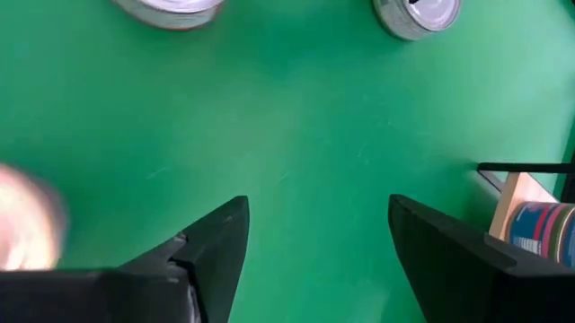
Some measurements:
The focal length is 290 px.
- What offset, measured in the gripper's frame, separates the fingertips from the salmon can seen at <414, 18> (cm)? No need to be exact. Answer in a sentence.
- Head 10 cm to the right, 8 cm up and 18 cm forward.
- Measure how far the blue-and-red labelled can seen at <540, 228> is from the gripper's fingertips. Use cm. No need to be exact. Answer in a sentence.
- Distance is 29 cm.
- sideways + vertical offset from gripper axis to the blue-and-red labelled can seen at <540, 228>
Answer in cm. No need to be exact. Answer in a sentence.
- The sideways and vertical offset from the gripper's axis to the blue-and-red labelled can seen at <540, 228> is 23 cm to the right and 10 cm down.
